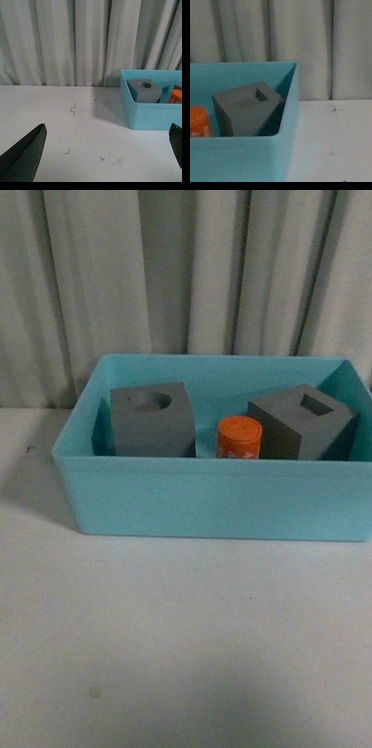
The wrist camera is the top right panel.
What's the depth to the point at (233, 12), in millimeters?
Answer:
609 millimetres.
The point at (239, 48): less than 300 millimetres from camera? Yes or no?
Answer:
No.
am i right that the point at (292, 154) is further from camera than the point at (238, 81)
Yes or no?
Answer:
No.
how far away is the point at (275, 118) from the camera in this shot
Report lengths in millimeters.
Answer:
526 millimetres.
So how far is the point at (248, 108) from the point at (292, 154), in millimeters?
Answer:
104 millimetres.
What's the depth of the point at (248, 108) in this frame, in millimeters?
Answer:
515 millimetres.
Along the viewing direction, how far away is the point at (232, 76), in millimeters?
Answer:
641 millimetres.
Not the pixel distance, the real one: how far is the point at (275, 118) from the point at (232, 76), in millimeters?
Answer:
156 millimetres.
